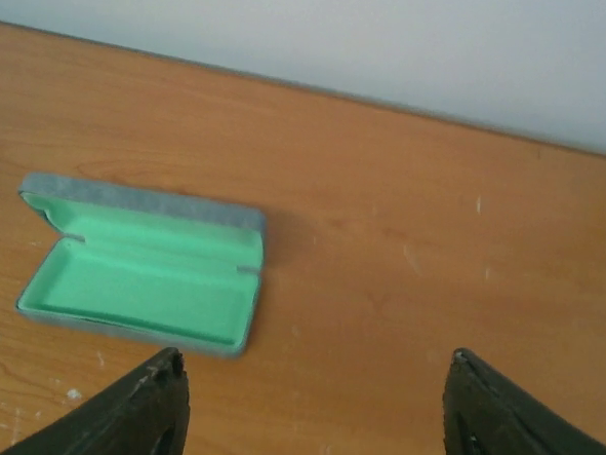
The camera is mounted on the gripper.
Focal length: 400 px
The distance from the camera to pixel (353, 446) is 255 millimeters.
Pixel (528, 44) has a depth from the camera of 424 millimeters.
The camera's distance to pixel (52, 434) comes out to 58 millimeters.
A string stretched from pixel (17, 345) to pixel (152, 125) would measure 242 millimeters.
The real-world distance between pixel (353, 446) and pixel (204, 392) is approximately 103 millimeters.
Pixel (322, 150) appears at a camera distance of 423 millimeters.
From the viewpoint of this photo, pixel (17, 345) is 275 millimeters away.
Pixel (204, 392) lies at roughly 267 millimeters from the camera.
